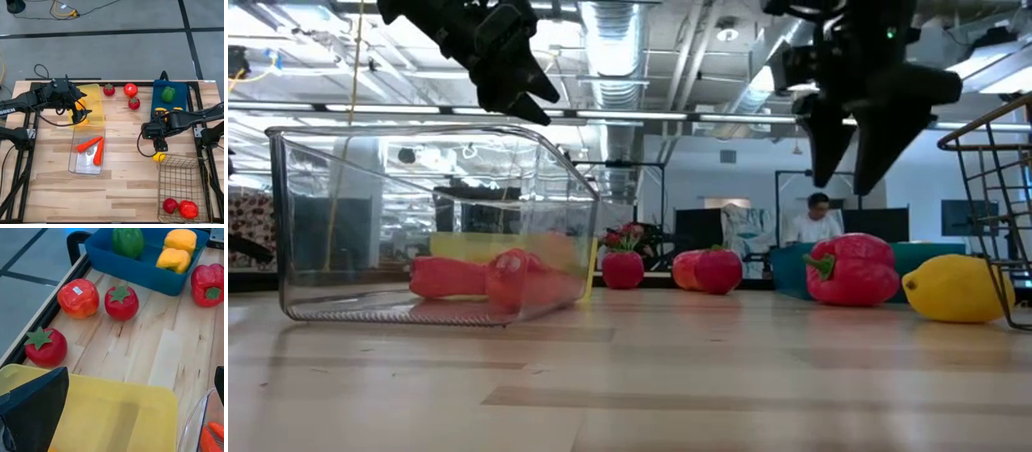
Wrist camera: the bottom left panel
wrist frame vert delta from the tool axis to the yellow bin at (109, 408): 15.4 cm down
TCP lateral offset to the yellow bin at (109, 408): 3.3 cm left
the yellow bin at (109, 408) depth estimate: 32.1 cm
